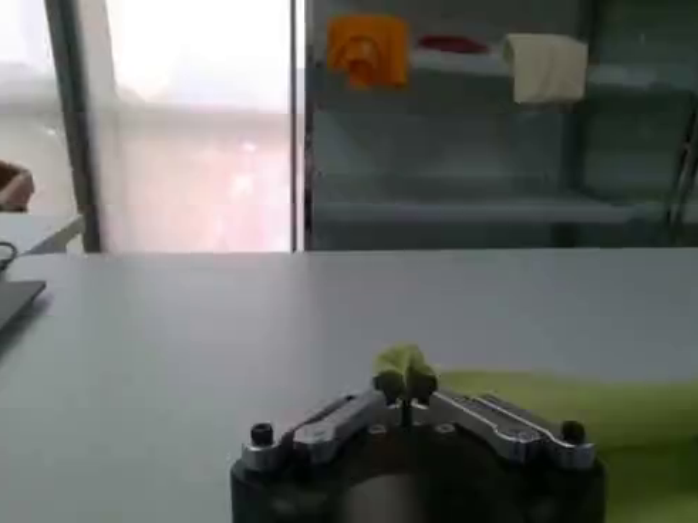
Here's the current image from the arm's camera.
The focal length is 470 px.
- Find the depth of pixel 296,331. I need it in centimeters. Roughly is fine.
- I'd say 40 centimeters.
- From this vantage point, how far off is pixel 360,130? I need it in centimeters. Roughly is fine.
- Estimated at 145 centimeters.
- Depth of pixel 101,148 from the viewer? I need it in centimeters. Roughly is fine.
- Approximately 160 centimeters.
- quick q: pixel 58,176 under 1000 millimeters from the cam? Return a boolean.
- false
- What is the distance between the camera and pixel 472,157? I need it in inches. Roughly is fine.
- It's 60 inches away.
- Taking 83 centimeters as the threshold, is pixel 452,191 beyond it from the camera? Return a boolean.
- true
